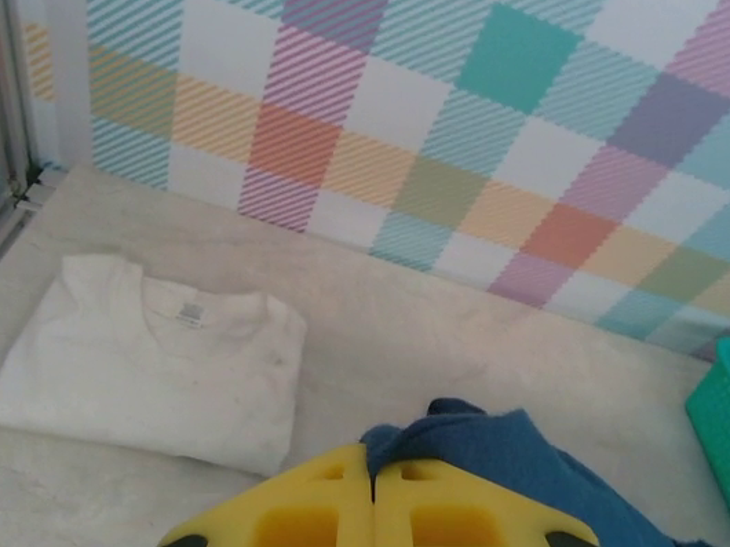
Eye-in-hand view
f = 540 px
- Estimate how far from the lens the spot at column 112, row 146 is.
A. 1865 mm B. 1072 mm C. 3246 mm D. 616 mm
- D
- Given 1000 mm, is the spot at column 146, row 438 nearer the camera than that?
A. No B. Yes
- B
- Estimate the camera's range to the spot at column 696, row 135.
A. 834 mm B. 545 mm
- B
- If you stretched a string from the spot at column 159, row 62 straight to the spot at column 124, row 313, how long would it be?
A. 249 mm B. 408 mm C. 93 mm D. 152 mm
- A
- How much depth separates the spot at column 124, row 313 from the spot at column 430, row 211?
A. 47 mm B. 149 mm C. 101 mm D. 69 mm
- B
